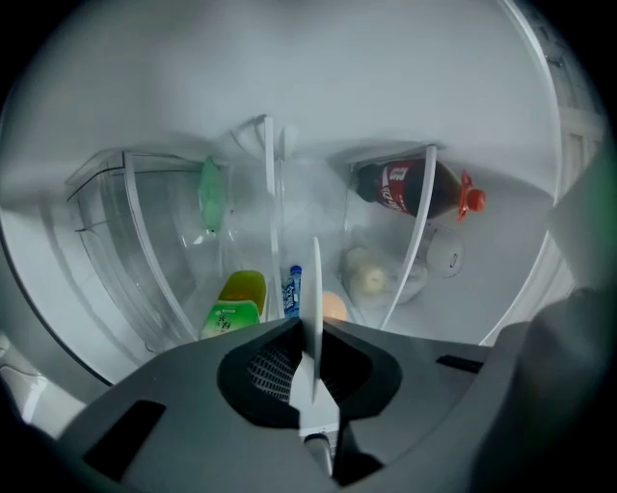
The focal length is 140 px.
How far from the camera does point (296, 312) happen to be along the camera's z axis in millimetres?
321

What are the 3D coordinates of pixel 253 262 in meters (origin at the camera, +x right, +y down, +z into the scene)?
(-0.176, 0.051, 0.460)

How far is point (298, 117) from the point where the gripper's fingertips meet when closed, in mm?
180

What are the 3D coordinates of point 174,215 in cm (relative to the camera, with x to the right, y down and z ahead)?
(-38.5, -9.3, 33.6)

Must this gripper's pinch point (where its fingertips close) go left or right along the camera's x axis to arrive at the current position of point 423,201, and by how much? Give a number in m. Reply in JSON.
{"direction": "right", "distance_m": 0.150}

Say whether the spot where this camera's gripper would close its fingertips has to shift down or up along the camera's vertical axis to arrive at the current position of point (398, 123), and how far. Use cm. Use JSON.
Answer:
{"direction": "up", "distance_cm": 17.4}

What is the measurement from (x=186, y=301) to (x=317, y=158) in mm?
573

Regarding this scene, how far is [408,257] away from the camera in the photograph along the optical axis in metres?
0.201

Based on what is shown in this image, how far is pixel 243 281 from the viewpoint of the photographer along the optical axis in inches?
14.46

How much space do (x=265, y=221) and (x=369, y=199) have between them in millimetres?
294

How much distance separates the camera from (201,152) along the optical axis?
0.184m

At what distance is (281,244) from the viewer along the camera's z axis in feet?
1.483

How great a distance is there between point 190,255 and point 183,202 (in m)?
0.171

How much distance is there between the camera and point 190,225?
368 mm

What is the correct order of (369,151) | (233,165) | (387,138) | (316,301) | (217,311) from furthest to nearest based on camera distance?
1. (233,165)
2. (217,311)
3. (369,151)
4. (387,138)
5. (316,301)

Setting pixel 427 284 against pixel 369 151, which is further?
pixel 427 284

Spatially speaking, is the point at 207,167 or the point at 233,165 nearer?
the point at 207,167

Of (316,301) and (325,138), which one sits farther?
(325,138)

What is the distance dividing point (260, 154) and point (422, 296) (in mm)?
565

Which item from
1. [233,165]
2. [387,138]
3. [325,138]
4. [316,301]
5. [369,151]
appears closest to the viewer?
[316,301]

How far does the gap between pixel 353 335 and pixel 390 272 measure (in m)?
0.340

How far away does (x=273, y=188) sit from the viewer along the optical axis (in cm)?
13.0

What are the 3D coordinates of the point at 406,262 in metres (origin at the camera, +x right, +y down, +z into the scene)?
(0.158, 0.025, 0.204)

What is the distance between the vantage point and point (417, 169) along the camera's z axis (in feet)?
0.566

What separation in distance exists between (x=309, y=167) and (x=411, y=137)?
0.280 meters

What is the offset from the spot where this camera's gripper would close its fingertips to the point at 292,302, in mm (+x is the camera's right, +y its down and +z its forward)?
(-42, 82, 228)

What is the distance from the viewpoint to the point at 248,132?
0.457 feet
